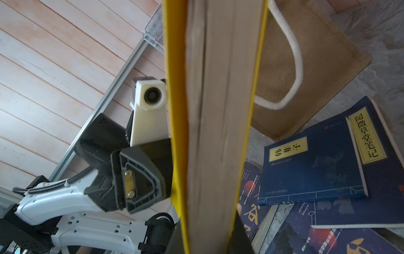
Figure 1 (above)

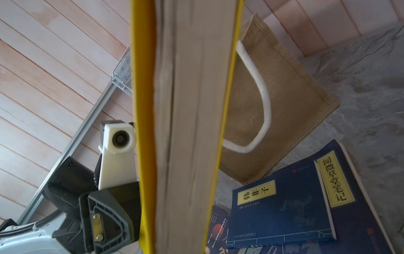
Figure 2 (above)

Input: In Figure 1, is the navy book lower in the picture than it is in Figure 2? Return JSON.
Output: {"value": "no"}
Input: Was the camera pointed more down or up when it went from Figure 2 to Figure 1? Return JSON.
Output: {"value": "down"}
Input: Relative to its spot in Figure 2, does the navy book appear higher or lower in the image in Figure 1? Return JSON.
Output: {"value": "higher"}
